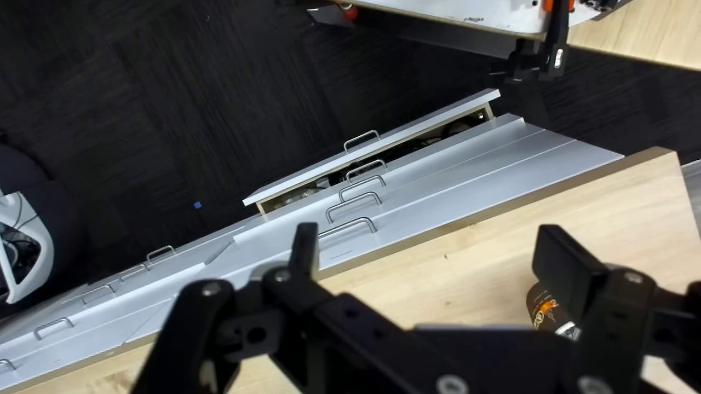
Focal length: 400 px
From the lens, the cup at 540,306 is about 44.3 cm away.
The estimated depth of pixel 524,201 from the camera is 47.2 cm.
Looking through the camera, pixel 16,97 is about 146.3 cm away.
